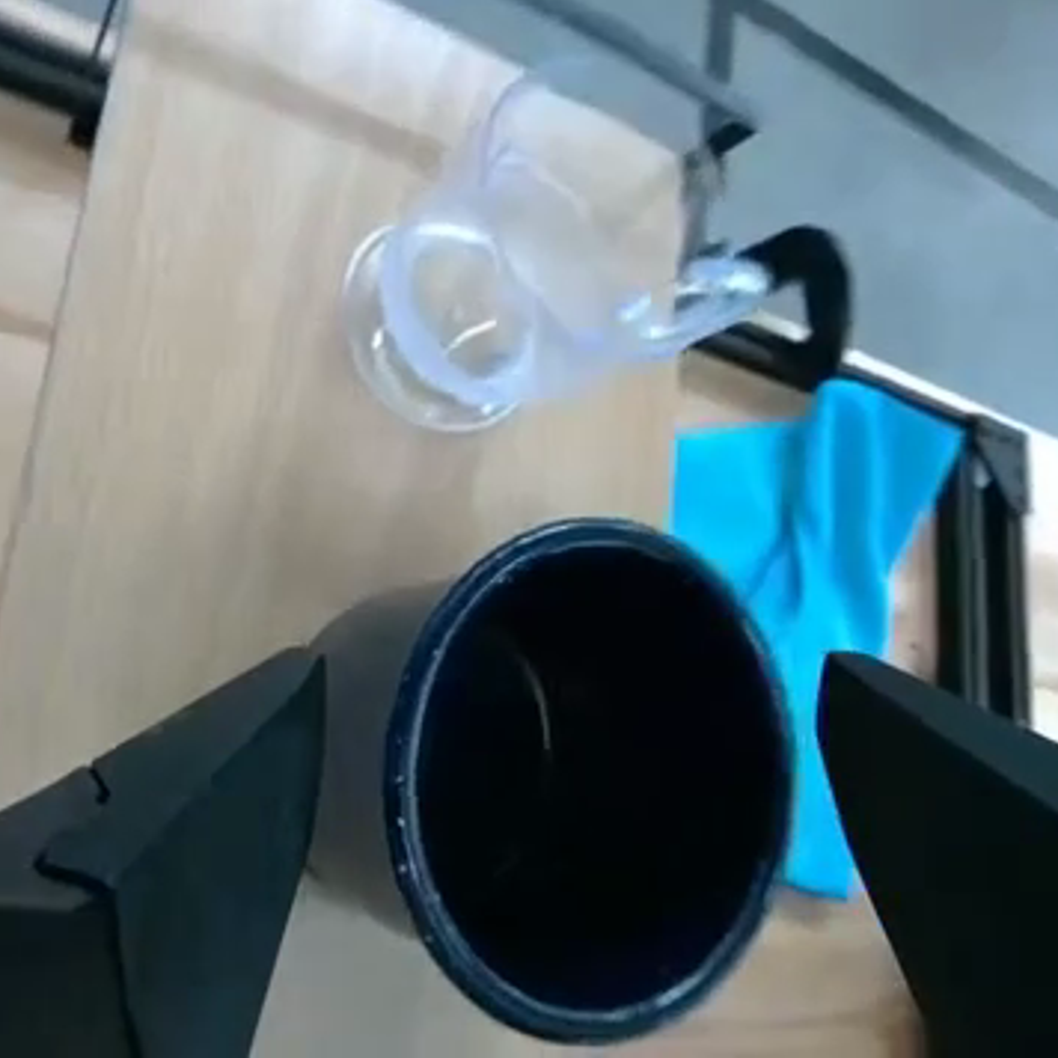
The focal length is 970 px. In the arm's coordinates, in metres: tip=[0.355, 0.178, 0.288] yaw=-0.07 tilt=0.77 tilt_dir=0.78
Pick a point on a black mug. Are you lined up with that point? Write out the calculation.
Black mug: at (560, 789)
Where the gripper would land, going straight down: (95, 721)
Offset right in the picture ≈ 0.110 m
Offset up in the picture ≈ -0.021 m
Picture right, in the arm's axes = (cos(yaw), sin(yaw)) = (cos(-0.07), sin(-0.07)) = (0.998, -0.070)
Picture up, in the arm's axes = (-sin(yaw), cos(yaw)) = (0.070, 0.998)
Move = offset right * picture right + offset up * picture up = 0.110 * (0.998, -0.070) + (-0.021) * (0.070, 0.998) = (0.108, -0.029) m
Goal = tip + move = (0.355, 0.178) + (0.108, -0.029) = (0.463, 0.149) m
Length of the move = sqrt(0.108^2 + (-0.029)^2) = 0.112 m
Lined up (within 0.02 m)? 0.112 >= 0.02, so no
